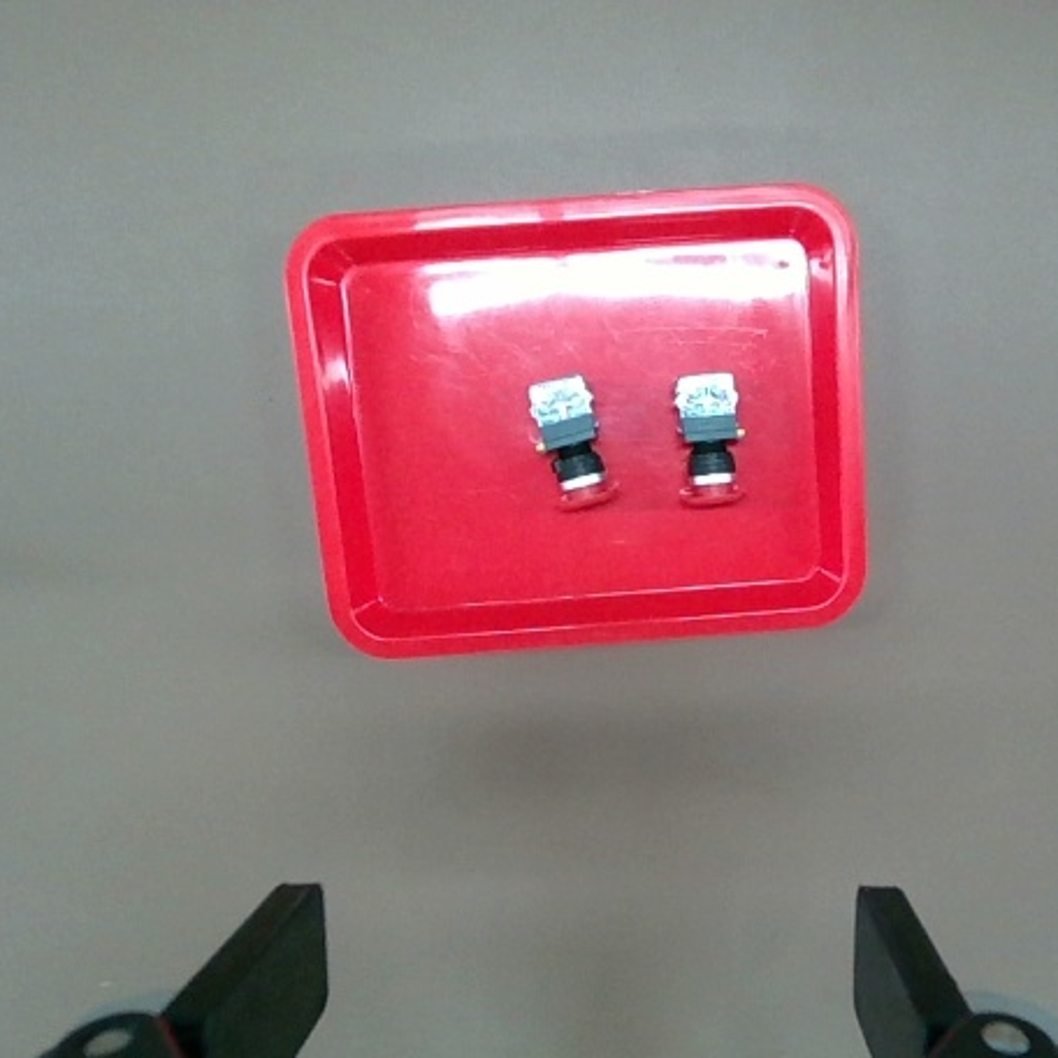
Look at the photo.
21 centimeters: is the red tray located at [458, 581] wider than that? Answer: Yep.
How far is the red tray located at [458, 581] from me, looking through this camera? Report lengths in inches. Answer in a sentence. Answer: Looking through the camera, the red tray located at [458, 581] is about 22.7 inches away.
